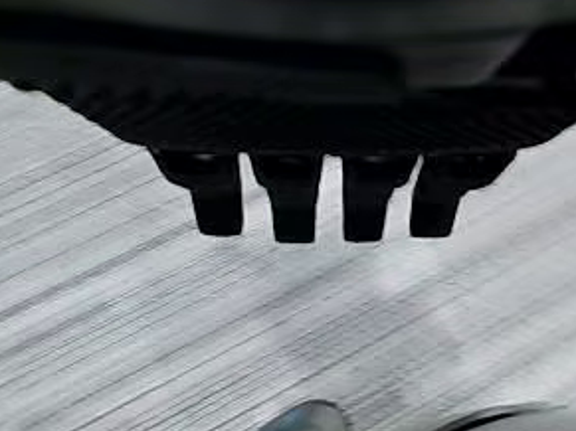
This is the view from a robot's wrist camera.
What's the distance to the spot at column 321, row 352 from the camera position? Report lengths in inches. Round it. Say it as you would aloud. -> twenty-three inches
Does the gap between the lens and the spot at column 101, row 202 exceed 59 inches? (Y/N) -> N
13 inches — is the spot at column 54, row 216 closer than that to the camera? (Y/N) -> N
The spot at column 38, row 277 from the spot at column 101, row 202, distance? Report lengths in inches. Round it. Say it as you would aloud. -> four inches
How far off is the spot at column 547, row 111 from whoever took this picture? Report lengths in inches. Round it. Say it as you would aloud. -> three inches
